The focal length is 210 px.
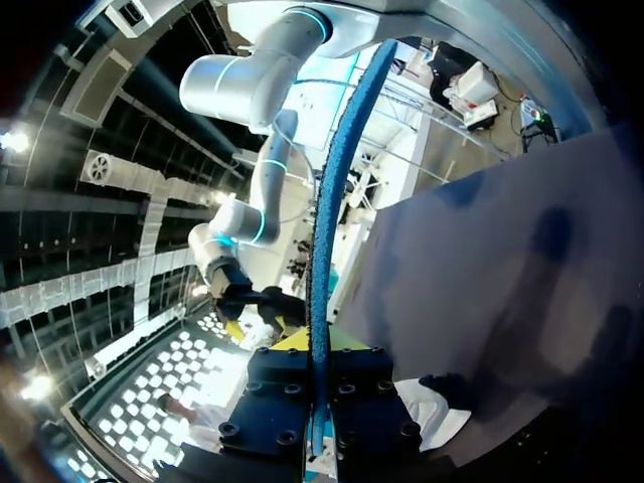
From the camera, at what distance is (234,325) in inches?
12.38

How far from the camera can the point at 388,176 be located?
10.543 feet

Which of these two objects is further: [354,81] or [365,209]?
[365,209]

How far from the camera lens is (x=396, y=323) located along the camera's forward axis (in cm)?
43.7

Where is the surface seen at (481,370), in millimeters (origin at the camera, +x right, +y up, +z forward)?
(196, -152, 170)

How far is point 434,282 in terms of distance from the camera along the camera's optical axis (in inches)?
14.28

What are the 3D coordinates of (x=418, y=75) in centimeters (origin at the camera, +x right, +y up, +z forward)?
(121.5, 212.7, 180.6)

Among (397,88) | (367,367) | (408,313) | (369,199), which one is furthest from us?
(369,199)

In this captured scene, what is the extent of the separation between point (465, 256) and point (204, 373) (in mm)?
7012

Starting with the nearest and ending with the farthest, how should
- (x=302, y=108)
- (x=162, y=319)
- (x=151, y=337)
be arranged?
1. (x=302, y=108)
2. (x=151, y=337)
3. (x=162, y=319)

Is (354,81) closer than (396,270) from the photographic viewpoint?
No

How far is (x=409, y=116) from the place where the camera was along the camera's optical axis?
262.8 cm

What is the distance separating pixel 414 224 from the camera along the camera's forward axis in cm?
54.2

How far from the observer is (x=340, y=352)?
83 millimetres

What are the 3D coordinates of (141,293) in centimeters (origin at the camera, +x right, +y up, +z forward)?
(-456.1, -119.5, 388.7)

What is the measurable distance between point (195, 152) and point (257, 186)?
547.7 centimetres

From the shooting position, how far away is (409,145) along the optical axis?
2.63 m

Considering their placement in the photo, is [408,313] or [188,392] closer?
[408,313]

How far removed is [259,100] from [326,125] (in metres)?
1.58

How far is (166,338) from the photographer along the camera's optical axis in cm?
503.5

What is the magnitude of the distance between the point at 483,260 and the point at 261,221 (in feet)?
1.63

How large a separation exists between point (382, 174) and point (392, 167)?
1.637 ft

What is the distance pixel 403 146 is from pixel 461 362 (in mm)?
3344
